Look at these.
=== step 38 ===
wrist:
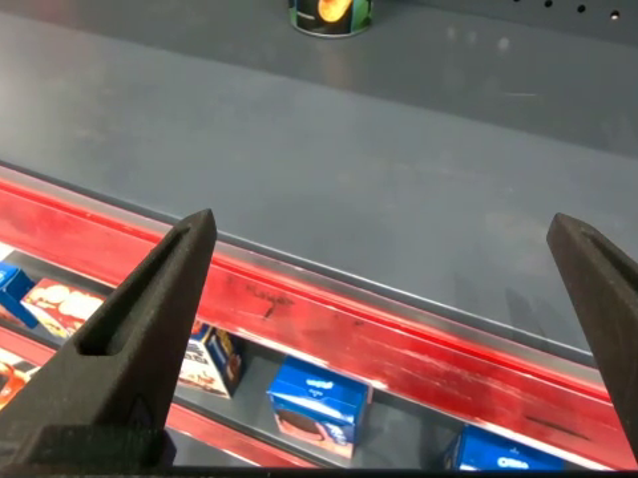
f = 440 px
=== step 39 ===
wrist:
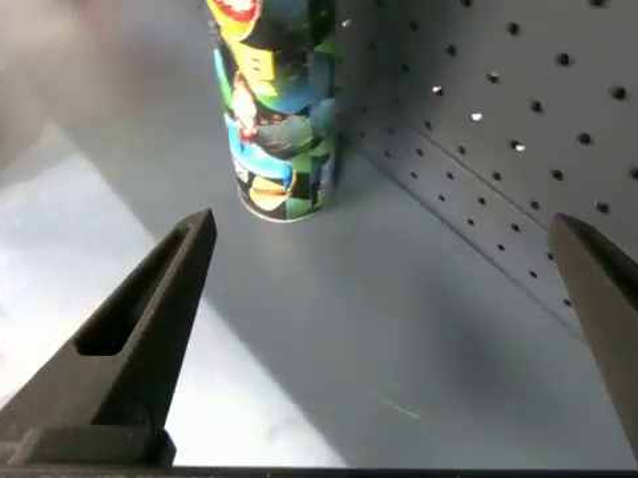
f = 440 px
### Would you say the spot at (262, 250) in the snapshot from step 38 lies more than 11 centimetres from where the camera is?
yes

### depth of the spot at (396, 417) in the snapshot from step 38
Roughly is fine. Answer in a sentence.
It's roughly 52 centimetres from the lens.

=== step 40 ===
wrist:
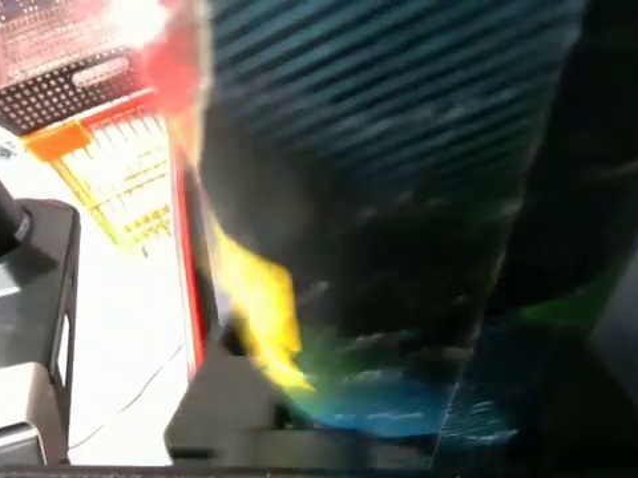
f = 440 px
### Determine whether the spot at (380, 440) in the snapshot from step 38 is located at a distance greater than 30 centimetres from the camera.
yes

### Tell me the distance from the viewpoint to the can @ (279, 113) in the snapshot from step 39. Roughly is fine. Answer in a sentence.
It's about 22 centimetres away.

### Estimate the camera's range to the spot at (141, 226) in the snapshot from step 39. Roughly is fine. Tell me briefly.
32 centimetres from the camera.

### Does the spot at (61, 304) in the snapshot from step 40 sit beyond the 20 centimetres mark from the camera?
yes

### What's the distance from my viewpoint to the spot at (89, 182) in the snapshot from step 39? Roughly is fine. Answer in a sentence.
I'd estimate 34 centimetres.

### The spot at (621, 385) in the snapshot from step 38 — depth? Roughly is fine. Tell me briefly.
Close to 9 centimetres.

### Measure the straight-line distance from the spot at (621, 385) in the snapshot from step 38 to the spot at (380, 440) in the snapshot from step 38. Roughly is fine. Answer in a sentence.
It's about 47 centimetres.

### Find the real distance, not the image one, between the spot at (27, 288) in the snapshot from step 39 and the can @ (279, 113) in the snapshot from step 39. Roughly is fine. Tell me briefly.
Estimated: 21 centimetres.

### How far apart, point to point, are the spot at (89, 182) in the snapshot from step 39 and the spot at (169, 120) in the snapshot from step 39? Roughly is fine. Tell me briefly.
About 8 centimetres.

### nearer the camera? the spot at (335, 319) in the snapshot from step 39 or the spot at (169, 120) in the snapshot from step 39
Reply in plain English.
Going with the spot at (335, 319) in the snapshot from step 39.

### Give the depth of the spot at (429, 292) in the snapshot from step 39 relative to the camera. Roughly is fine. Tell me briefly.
About 30 centimetres.

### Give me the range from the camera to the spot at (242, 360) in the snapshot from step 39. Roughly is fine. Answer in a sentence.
I'd estimate 28 centimetres.

